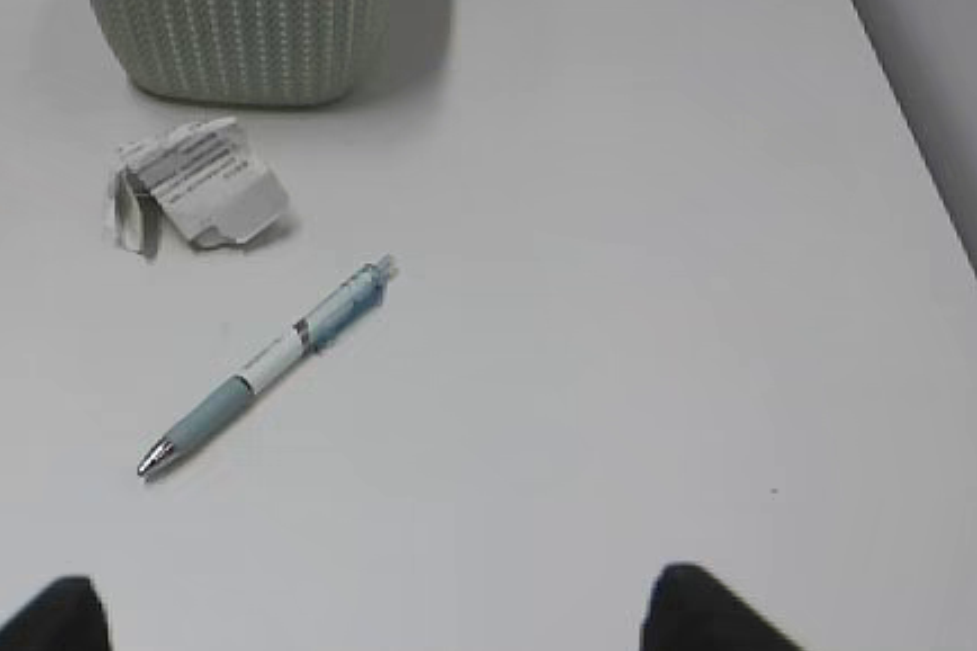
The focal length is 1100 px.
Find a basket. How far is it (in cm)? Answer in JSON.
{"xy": [217, 14], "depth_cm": 48.2}
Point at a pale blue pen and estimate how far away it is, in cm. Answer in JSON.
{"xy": [361, 291], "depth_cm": 45.2}
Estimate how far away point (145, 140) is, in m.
0.461
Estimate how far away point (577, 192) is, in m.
0.503
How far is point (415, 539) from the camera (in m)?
0.388
